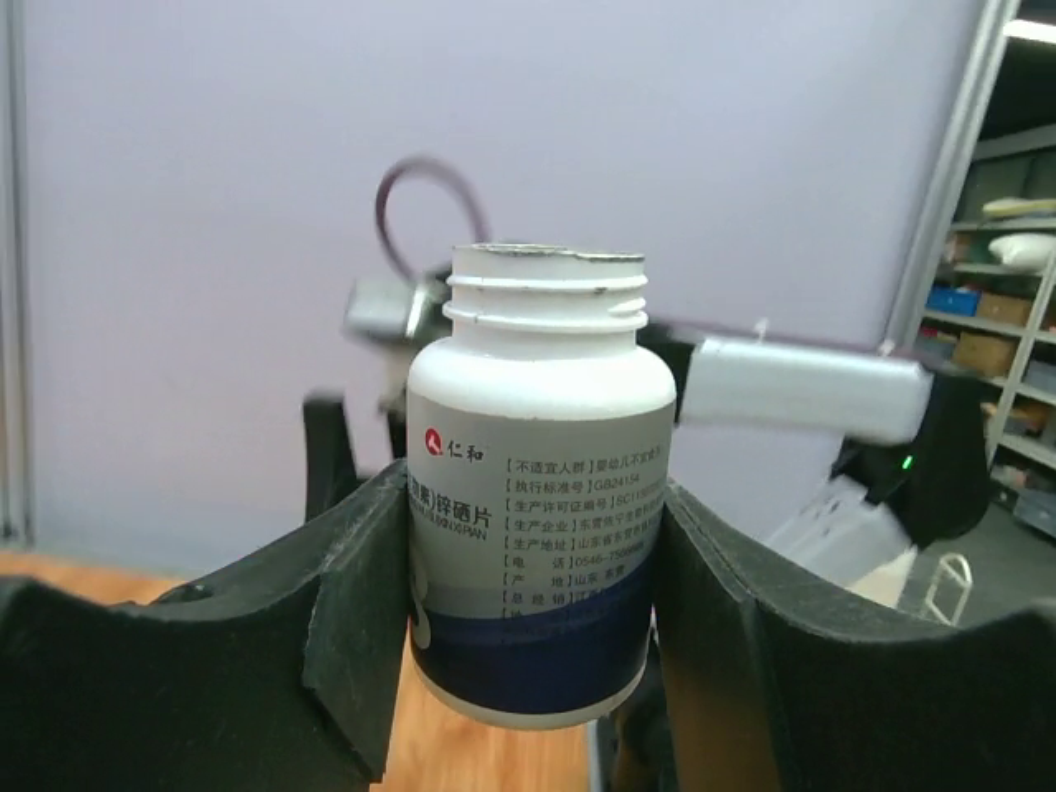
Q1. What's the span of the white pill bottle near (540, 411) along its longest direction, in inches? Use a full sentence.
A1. At its longest, the white pill bottle near (540, 411) measures roughly 3.3 inches.

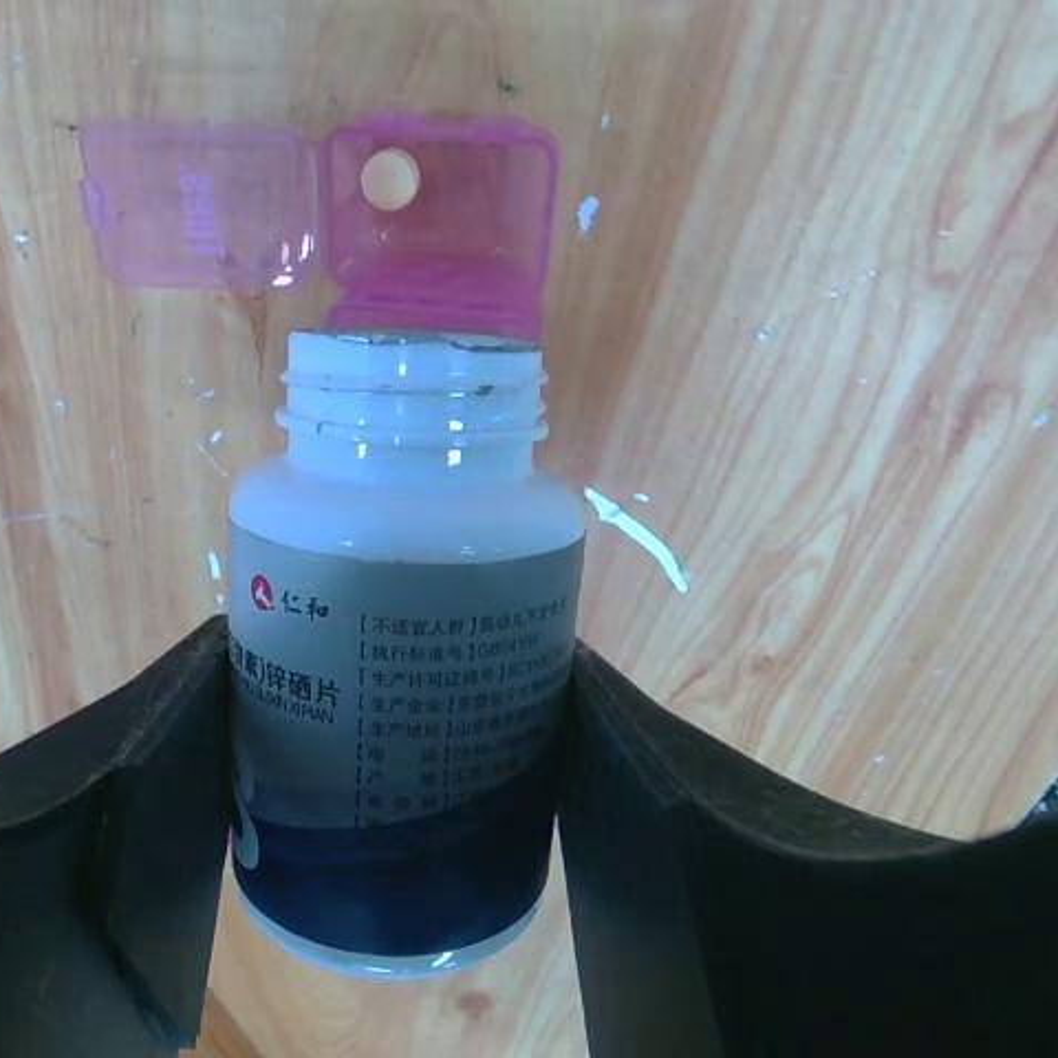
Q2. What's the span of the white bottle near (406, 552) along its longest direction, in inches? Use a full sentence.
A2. At its longest, the white bottle near (406, 552) measures roughly 3.3 inches.

